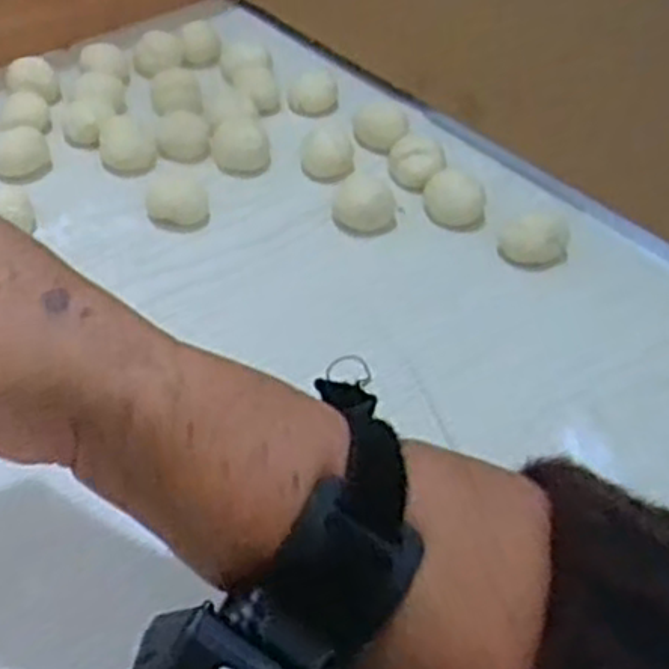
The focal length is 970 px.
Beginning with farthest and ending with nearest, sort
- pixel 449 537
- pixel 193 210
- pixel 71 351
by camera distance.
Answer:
pixel 193 210
pixel 449 537
pixel 71 351

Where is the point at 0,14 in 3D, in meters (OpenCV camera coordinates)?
(-0.204, -0.195, 0.561)

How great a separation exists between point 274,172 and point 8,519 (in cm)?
24.8

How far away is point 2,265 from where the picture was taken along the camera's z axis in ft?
0.901

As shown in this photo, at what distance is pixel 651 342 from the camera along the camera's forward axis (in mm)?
492

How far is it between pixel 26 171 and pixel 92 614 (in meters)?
0.253

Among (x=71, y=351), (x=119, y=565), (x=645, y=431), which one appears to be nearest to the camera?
(x=71, y=351)

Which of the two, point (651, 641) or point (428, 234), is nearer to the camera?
point (651, 641)

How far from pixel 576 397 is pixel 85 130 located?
0.295 m

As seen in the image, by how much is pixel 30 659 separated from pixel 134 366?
5.37 inches

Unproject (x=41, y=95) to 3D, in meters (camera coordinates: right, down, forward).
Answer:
(-0.171, -0.139, 0.542)

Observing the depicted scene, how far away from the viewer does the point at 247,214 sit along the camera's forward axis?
0.517 m

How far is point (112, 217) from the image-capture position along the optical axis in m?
0.506

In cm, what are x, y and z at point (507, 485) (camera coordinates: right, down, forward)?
(5.5, 4.8, 32.3)

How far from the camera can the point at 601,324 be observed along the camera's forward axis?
0.496m

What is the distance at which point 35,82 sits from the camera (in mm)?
540

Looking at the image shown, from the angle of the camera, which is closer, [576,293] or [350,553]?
[350,553]

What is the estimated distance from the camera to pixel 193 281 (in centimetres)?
48.4

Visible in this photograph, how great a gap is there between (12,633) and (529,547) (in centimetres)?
18.6

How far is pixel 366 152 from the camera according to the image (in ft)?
1.850

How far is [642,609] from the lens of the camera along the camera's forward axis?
29.9 centimetres

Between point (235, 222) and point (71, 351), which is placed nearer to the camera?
point (71, 351)

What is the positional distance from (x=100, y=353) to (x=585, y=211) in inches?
13.84
